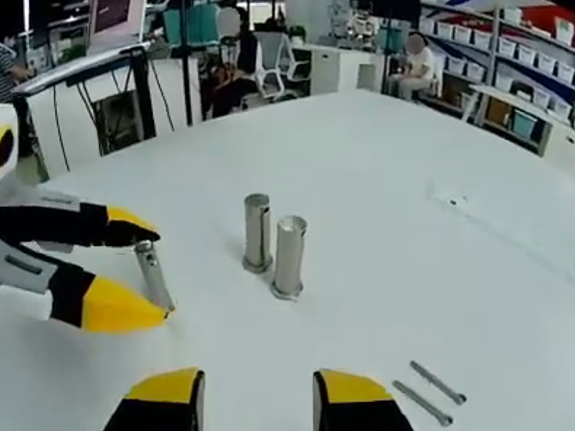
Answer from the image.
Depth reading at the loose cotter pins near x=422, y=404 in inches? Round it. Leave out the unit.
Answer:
6
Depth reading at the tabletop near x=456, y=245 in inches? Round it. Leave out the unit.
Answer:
12
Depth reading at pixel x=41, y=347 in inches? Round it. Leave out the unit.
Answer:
6
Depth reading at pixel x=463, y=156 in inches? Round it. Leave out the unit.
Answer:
22
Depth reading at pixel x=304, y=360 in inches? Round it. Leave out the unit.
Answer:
7
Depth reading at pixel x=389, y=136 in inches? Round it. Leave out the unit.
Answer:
23
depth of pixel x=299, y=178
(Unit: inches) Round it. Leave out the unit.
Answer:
16
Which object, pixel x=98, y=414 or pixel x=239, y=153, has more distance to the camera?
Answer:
pixel x=239, y=153
